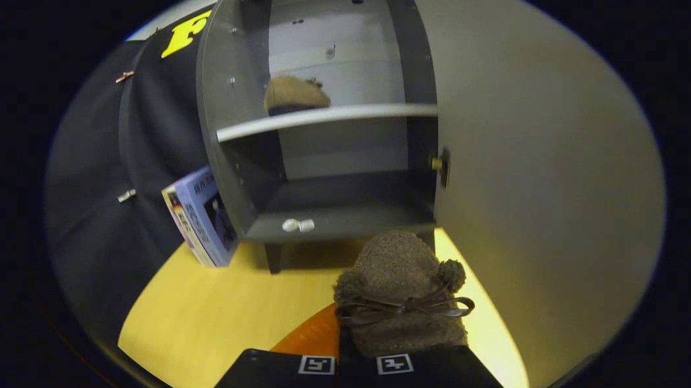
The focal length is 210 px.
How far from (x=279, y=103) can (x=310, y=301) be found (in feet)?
1.26

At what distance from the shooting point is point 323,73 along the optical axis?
0.47 m

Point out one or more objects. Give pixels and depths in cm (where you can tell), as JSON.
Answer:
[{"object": "brown fuzzy shoe", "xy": [401, 274]}, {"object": "white catch", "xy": [298, 225], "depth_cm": 35.2}, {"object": "grey shoe cabinet", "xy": [221, 98], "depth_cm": 28.4}, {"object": "cabinet door", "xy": [536, 183]}]

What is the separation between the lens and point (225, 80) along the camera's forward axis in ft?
0.94

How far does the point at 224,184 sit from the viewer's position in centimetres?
30.1

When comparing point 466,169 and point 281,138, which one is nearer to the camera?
point 466,169

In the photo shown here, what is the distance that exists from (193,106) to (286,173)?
0.53 meters

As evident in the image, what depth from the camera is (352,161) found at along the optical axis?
579 millimetres

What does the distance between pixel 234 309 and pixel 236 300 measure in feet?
0.08

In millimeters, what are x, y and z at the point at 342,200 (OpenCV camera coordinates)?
(-7, 15, 427)

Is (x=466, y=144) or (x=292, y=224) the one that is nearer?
(x=466, y=144)

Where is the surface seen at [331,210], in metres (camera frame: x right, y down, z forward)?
(-0.027, 0.034, 0.394)

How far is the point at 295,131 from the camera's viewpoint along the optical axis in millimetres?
548

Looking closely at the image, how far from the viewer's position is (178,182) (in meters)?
0.35

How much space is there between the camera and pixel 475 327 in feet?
0.72

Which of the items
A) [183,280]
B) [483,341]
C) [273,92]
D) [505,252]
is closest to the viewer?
[505,252]

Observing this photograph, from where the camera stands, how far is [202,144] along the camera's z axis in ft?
2.21

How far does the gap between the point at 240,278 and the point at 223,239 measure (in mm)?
118
